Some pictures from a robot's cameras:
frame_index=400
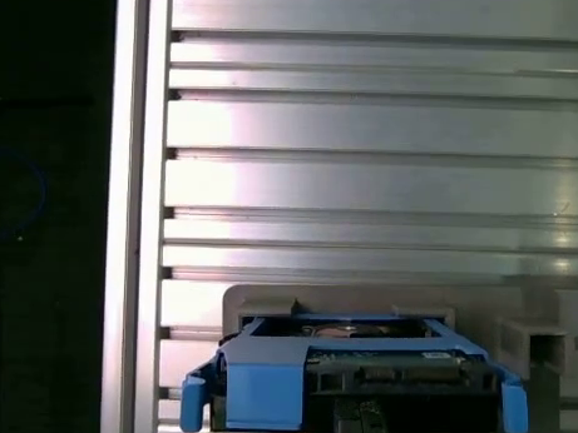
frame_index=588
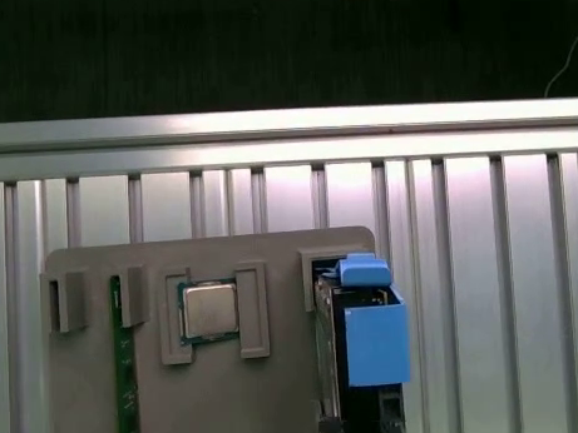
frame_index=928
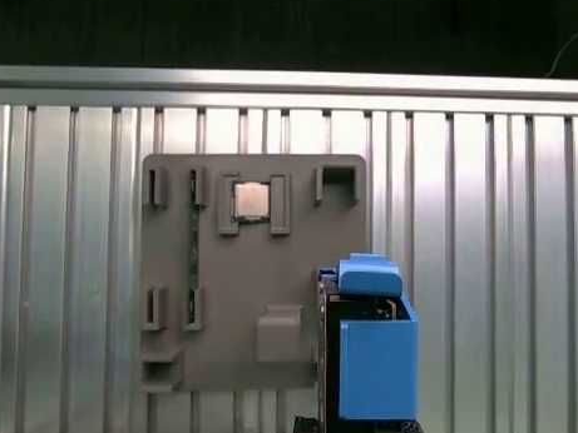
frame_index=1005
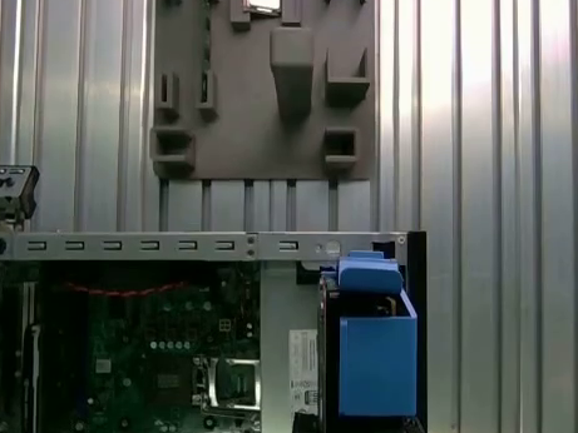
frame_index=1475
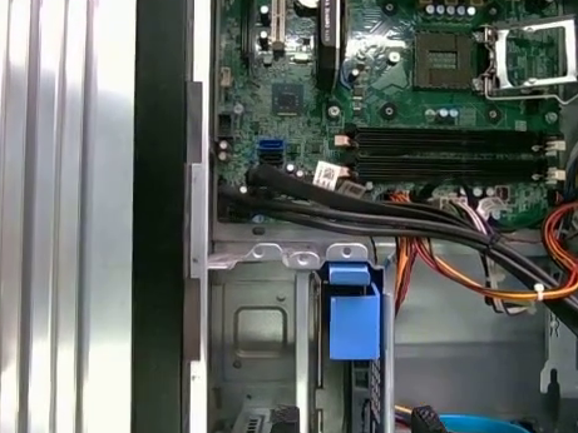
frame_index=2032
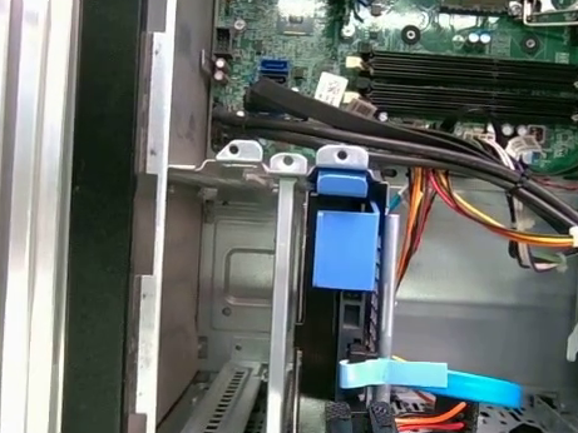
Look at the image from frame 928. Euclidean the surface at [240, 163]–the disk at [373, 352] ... 36 cm.
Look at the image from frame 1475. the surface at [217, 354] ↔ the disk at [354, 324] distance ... 18 cm.
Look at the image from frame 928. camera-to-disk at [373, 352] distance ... 12 cm.
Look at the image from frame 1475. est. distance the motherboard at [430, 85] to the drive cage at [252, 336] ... 22 cm.
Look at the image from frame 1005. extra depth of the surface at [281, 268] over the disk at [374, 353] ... 18 cm.
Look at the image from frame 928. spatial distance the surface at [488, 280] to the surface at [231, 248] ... 24 cm.
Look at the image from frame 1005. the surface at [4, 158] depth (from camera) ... 48 cm.
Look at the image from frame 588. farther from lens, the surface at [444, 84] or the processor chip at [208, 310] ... The surface at [444, 84].
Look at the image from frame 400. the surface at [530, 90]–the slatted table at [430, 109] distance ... 7 cm.
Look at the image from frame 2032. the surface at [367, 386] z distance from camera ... 16 cm.
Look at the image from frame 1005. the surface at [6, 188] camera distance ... 34 cm.
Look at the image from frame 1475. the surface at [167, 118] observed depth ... 19 cm.
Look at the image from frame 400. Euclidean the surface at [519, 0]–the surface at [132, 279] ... 32 cm.
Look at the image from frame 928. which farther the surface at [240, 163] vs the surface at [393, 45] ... The surface at [393, 45].
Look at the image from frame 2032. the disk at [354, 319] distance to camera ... 17 cm.
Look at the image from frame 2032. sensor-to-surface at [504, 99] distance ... 29 cm.
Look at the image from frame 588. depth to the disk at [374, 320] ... 15 cm.
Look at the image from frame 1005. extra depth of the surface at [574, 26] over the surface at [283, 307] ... 16 cm.
